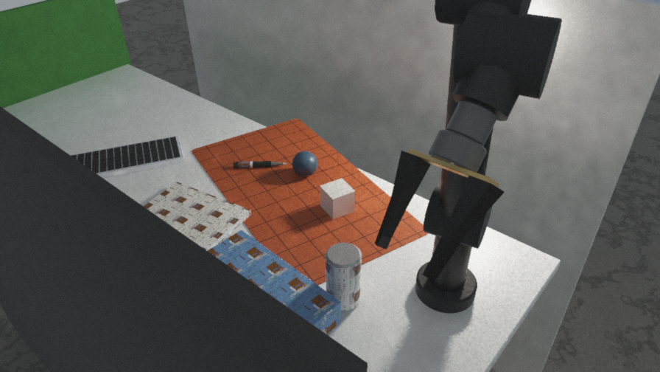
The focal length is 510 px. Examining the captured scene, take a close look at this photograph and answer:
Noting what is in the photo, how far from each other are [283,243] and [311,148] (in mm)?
394

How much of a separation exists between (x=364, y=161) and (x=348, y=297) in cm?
89.0

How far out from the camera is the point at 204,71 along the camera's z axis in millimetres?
2180

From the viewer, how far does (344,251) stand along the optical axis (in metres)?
0.93

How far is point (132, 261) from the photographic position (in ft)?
1.85

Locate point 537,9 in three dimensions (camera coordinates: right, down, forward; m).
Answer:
(0.475, -0.403, 1.169)

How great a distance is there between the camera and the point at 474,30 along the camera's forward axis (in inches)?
21.98

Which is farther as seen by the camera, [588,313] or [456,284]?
[588,313]

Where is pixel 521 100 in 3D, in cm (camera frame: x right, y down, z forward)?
(48.6, -21.8, 129.6)

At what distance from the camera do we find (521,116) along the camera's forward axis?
4.320 ft

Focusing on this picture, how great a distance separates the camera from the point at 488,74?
0.56 m

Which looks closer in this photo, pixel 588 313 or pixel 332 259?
pixel 332 259

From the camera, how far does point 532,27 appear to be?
21.25 inches

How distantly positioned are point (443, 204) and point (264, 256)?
376 mm

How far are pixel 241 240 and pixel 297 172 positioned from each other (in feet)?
1.00

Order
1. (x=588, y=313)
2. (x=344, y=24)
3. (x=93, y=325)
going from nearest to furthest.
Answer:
(x=93, y=325) → (x=344, y=24) → (x=588, y=313)

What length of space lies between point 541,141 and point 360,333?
2.392 ft

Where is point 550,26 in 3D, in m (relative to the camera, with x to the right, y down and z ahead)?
(0.231, -0.167, 0.535)

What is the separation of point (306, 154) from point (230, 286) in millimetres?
875

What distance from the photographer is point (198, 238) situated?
1117 mm

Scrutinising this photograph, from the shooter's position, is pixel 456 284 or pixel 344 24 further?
pixel 344 24

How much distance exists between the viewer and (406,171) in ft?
2.05

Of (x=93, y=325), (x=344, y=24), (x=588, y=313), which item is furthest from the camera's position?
(x=588, y=313)
